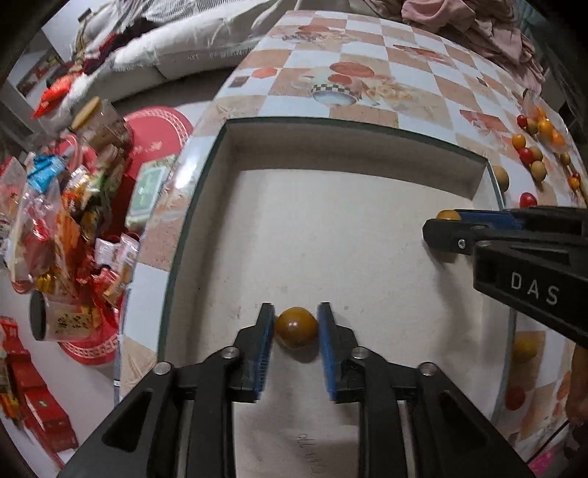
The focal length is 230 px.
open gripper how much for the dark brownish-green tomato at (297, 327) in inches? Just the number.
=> 0.8
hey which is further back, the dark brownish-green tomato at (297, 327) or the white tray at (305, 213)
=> white tray
